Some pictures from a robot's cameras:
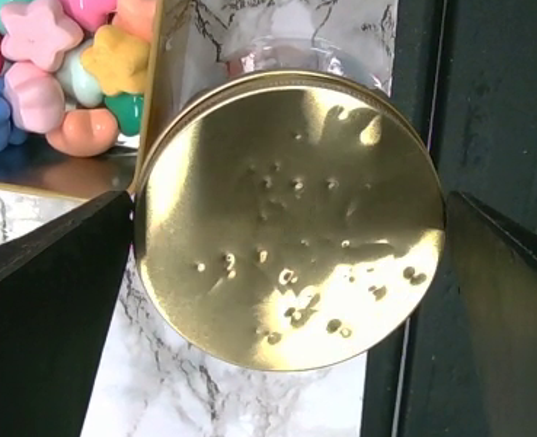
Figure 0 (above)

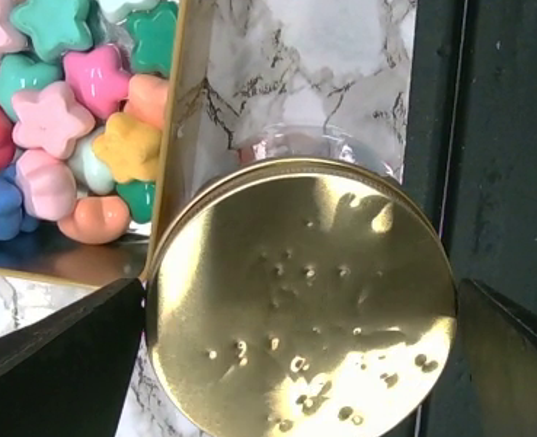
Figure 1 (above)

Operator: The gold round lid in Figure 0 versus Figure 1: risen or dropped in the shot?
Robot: risen
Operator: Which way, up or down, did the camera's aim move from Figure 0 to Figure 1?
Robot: up
